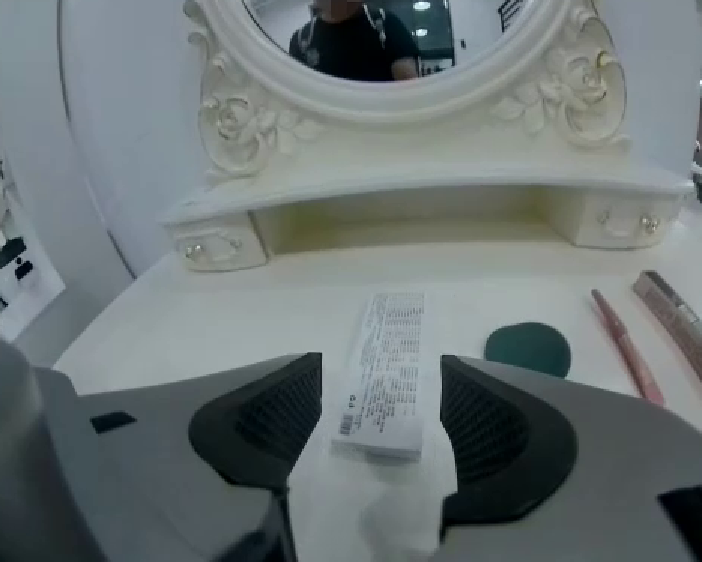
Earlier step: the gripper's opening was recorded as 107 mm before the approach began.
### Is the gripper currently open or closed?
It is open.

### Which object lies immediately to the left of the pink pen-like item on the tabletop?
A dark green, rounded object lies immediately to the left of the pink pen-like item.

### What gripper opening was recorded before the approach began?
The recorded gripper opening was 107 mm.

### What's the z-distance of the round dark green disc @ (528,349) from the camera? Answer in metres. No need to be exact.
Depth: 0.12 metres.

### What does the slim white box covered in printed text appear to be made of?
It appears to be made of thin cardboard.

